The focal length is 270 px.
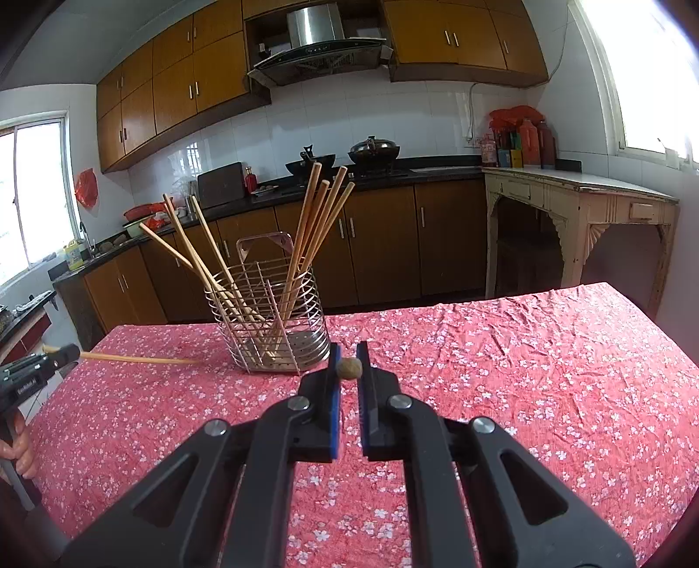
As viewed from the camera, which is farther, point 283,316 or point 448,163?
point 448,163

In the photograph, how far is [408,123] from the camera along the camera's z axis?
1610 millimetres

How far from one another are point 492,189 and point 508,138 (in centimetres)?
78.7

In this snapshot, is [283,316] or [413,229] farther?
[413,229]

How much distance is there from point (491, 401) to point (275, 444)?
0.866ft

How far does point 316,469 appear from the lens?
0.20 meters

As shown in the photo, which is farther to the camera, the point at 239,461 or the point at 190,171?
the point at 190,171

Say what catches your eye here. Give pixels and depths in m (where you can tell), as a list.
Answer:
- dark counter (393, 181): 1.288 m
- wire utensil holder (271, 315)
- red flowered cloth (524, 372): 0.264 m
- cream side table (581, 206)

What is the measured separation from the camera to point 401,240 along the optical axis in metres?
1.42

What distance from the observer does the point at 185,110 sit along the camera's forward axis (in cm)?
127.8

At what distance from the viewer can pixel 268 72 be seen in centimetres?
121.9

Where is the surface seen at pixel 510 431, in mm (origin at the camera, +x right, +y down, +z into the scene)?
(159, 144, 198)

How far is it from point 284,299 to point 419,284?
1328mm

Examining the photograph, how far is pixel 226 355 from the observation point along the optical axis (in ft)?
1.27

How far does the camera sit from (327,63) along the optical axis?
1.26m

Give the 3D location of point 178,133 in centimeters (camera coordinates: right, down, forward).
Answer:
(-130.8, -116.4, 151.0)

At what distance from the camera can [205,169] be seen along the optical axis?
71.34 inches

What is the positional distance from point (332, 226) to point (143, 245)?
1395 mm
